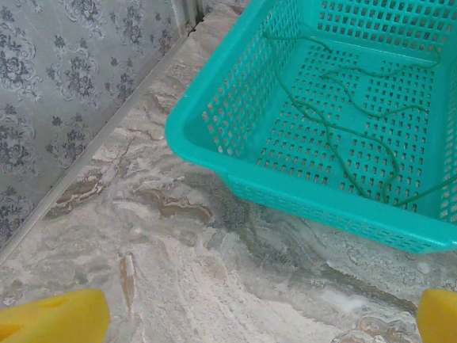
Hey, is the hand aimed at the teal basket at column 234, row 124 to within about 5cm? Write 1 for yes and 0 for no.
1

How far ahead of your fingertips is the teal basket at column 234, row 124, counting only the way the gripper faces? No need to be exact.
I'd say 23cm.

